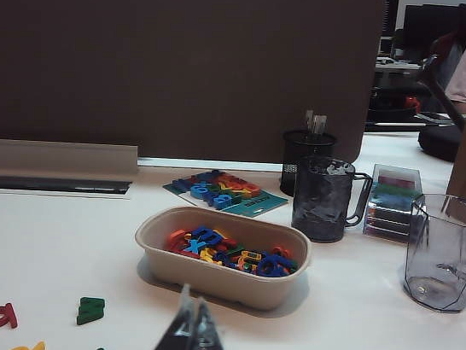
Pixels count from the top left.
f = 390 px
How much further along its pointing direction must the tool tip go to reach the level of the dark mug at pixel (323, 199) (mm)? The dark mug at pixel (323, 199) is 337 mm ahead.
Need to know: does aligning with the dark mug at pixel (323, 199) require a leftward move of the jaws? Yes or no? No
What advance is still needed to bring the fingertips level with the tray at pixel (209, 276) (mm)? 201 mm forward.
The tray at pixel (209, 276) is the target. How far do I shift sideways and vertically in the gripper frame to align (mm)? The in-plane displacement from the gripper axis to the tray at pixel (209, 276) amounts to 16 mm left and 214 mm down.
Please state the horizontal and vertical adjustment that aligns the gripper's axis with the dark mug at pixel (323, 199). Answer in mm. The in-plane displacement from the gripper axis to the dark mug at pixel (323, 199) amounts to 122 mm right and 221 mm down.
